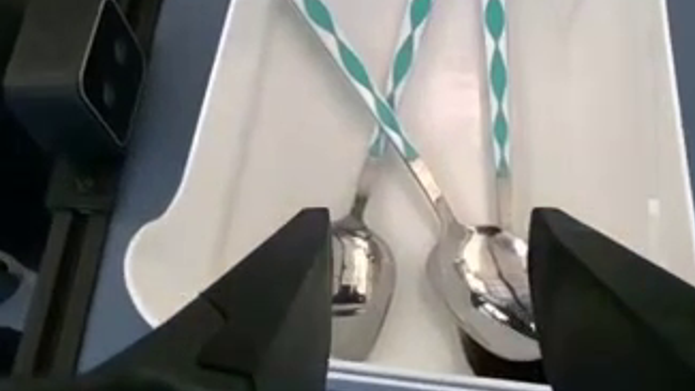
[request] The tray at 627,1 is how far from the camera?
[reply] I'd say 24.4 centimetres.
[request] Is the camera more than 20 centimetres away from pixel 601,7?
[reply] Yep
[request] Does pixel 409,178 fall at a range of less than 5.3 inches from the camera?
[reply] Nope
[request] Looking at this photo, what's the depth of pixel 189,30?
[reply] 29.8 centimetres.
